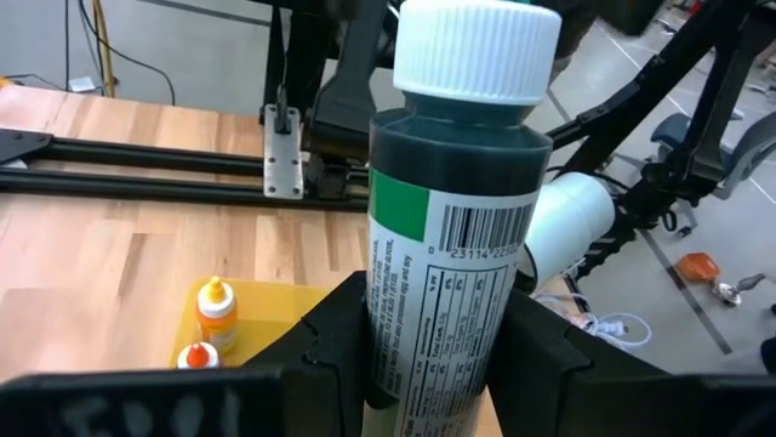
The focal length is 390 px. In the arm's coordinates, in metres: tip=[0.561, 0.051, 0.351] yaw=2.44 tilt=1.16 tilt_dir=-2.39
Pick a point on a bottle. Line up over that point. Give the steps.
Bottle: pixel (458, 158)
Where the gripper would land: (427, 290)
Offset right in the image ≈ -0.013 m, ignoring height (the point only appears right of the landing spot because of the viewpoint)
Offset up in the image ≈ -0.016 m, ignoring height (the point only appears above the landing spot because of the viewpoint)
Image right, in the arm's axes = (cos(yaw), sin(yaw)) = (cos(2.44), sin(2.44)) = (-0.764, 0.645)
Image up, in the arm's axes = (-sin(yaw), cos(yaw)) = (-0.645, -0.764)
Move = offset right * image right + offset up * image up = -0.013 * (-0.764, 0.645) + (-0.016) * (-0.645, -0.764) = (0.020, 0.004) m
Target = tip + move = (0.561, 0.051) + (0.020, 0.004) = (0.581, 0.055) m
Length of the move = sqrt(0.020^2 + 0.004^2) = 0.02040 m
Already lined up (within 0.02 m)? 0.02040 >= 0.02, so no
